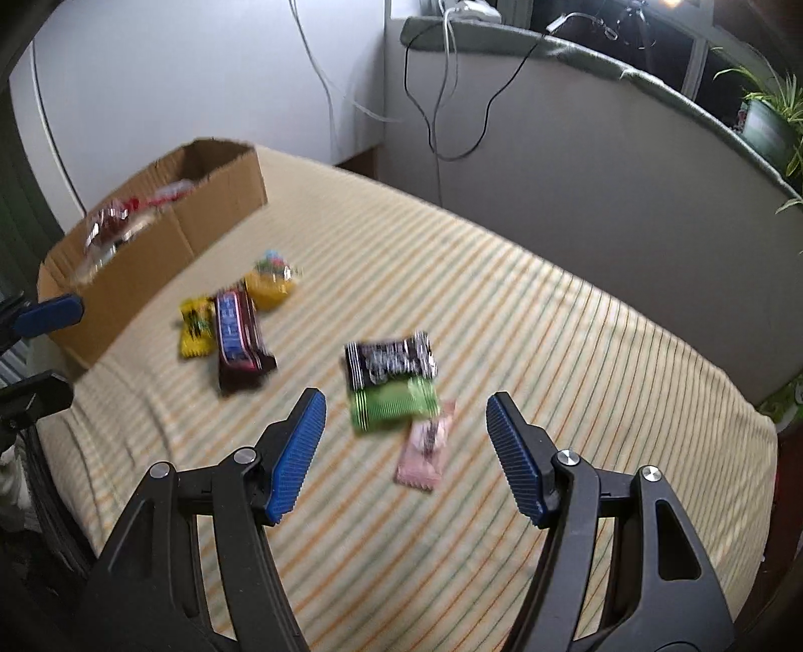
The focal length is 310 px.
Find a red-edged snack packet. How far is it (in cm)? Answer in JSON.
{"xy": [422, 460], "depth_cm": 14.9}
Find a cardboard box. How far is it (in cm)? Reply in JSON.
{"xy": [230, 191], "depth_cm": 23.4}
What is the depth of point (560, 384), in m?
0.17
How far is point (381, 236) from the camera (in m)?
0.25
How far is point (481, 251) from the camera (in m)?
0.24
